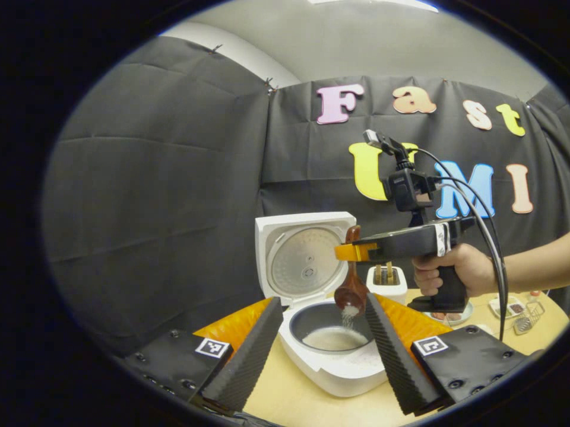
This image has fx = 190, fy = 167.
Query: how much behind the spot at pixel [333, 309] is the spot at pixel [168, 177]
(in cm) Return JSON.
Result: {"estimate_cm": 21}
Query: Estimate the camera's range to the spot at pixel [248, 341]. (in cm) Return JSON.
Result: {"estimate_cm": 8}
Query: Find the distance between the spot at pixel [337, 314] and the camera. (in cm) Return JSON.
Result: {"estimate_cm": 46}
Query: Find the depth of the spot at pixel [463, 260]. (in cm) Return JSON.
Result: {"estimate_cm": 12}
Query: Identify whichever of the spot at pixel [357, 355] and the spot at pixel [326, 288] lies farther from the camera. Return JSON.
Result: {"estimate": "spot at pixel [326, 288]"}
Query: In three-dimensional space, how far apart are the spot at pixel [357, 355] and the spot at pixel [168, 177] (cm)? Return JSON.
Result: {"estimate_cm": 88}
Query: I'd like to know the distance between the spot at pixel [248, 341] and the spot at pixel [337, 314]. (in cm) Return JSON.
Result: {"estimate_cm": 48}
